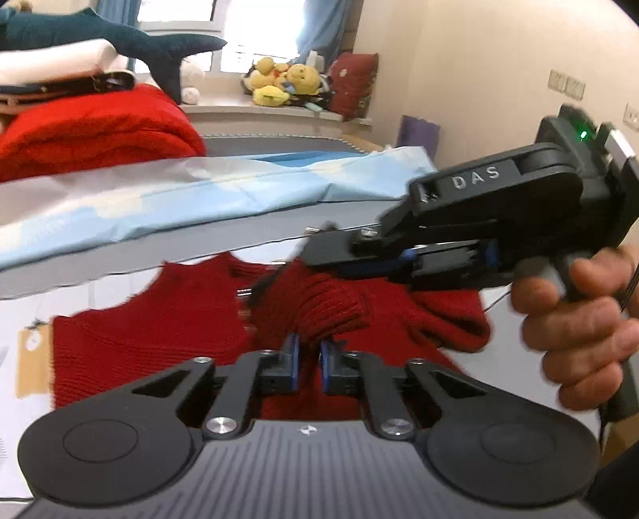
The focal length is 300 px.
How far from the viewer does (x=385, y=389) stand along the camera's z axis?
78 millimetres

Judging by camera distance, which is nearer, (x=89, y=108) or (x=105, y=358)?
(x=105, y=358)

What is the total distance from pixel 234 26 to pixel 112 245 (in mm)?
1840

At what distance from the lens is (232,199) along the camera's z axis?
1.995 ft

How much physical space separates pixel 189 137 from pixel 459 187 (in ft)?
2.17

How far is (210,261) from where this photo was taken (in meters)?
0.42

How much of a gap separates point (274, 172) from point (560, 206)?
718 mm

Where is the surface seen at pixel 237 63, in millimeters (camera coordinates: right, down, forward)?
(-495, -1369, 1613)

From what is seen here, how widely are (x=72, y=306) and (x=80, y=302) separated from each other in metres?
0.01

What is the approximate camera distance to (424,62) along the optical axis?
1172mm

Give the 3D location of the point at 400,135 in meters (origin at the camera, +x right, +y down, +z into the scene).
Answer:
(0.427, -0.627, 1.272)

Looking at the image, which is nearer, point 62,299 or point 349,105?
point 62,299

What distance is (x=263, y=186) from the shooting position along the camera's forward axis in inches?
26.37

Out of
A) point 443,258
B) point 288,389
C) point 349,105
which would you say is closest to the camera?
point 288,389

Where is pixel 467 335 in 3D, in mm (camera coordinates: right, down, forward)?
(233, 103, 390)

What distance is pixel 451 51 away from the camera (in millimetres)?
1024

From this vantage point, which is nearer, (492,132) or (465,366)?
(465,366)

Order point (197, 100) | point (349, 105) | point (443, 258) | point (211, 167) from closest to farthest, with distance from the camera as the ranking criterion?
1. point (443, 258)
2. point (211, 167)
3. point (197, 100)
4. point (349, 105)

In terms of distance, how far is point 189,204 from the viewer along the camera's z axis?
563 mm

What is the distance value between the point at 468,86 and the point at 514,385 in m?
1.30

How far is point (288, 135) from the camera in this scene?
123.4 cm

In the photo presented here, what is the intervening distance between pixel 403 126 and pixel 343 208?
840 mm

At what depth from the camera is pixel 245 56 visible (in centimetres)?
160.0
